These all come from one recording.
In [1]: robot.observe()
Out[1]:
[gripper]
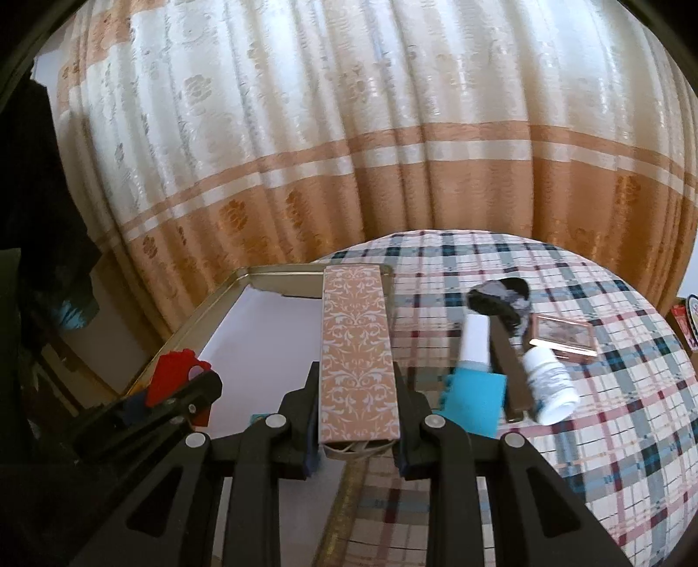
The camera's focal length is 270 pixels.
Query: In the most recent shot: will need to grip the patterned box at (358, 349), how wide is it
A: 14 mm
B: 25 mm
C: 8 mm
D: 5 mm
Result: B
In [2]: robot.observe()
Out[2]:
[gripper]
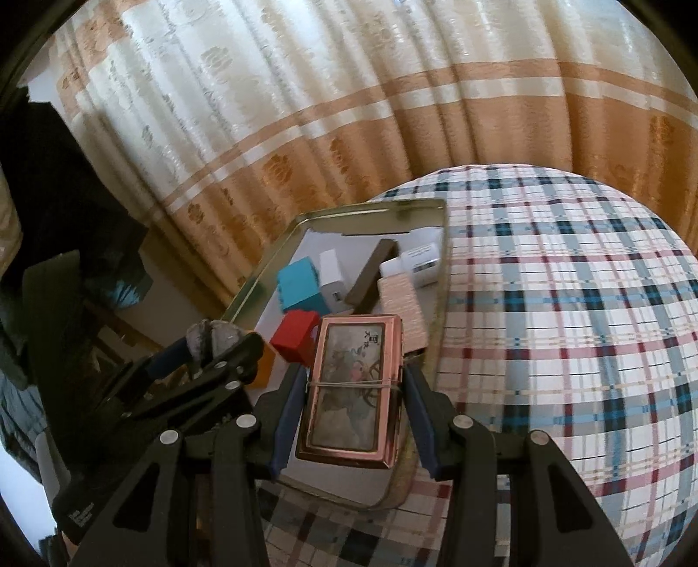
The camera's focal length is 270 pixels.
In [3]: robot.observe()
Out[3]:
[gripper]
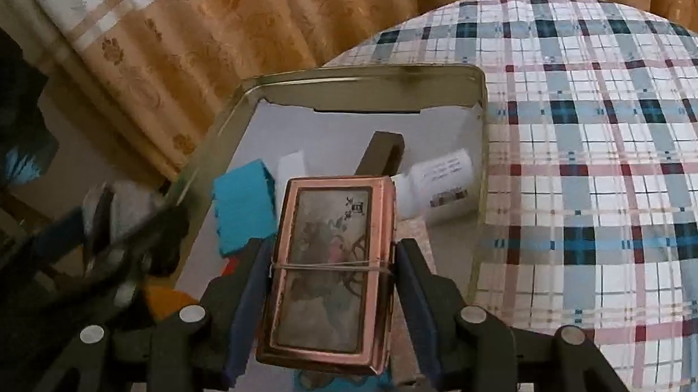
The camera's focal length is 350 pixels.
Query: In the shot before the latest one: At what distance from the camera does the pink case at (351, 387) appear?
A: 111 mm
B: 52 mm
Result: A
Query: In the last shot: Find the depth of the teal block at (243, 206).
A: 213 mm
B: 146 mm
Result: A
